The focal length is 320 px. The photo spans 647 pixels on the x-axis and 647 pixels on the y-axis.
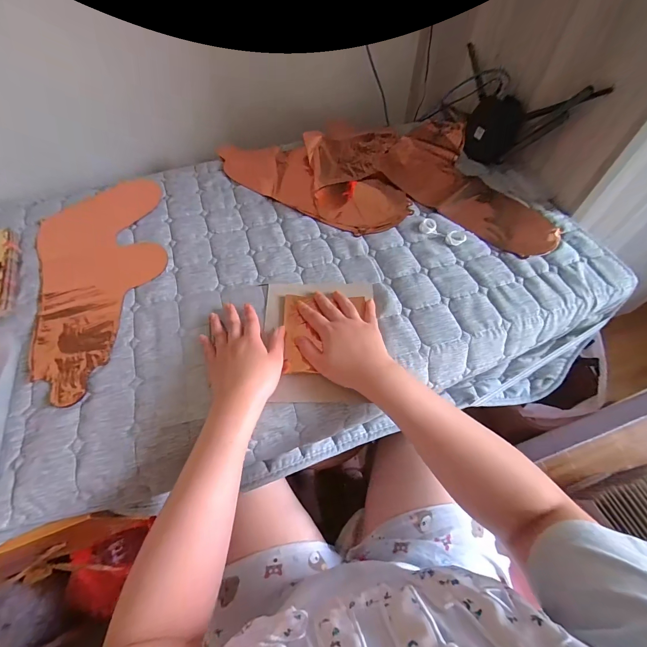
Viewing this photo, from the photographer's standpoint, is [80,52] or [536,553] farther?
[80,52]

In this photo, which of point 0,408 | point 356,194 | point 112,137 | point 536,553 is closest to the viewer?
point 536,553

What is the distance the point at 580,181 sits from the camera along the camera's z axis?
542mm

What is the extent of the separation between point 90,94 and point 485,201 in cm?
105.5

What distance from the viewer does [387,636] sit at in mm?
240

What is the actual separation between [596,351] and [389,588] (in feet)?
3.550

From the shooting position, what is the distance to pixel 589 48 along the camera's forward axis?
0.484m

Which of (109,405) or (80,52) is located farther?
(80,52)

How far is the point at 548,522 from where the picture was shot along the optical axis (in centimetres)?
32.6

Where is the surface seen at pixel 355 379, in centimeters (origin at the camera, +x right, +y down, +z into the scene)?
(3.8, 6.7, 38.4)

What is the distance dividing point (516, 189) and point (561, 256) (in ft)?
0.670

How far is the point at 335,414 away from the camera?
43.3 cm

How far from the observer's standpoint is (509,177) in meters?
0.639

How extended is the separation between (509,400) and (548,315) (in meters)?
0.256

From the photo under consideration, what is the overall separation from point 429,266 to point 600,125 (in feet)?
1.094

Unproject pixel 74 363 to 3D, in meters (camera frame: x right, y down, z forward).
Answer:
(-0.342, 0.055, 0.438)

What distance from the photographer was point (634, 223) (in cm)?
69.3

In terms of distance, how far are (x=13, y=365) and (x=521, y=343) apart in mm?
728

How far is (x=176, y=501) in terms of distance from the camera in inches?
12.90

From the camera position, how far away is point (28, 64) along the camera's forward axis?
2.511 feet

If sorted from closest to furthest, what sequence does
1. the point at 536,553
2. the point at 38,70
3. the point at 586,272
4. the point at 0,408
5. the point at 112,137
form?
the point at 536,553
the point at 0,408
the point at 586,272
the point at 38,70
the point at 112,137

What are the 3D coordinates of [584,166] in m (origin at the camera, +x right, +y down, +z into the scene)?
(0.433, -0.260, 0.530)

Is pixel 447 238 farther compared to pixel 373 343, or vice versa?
pixel 447 238
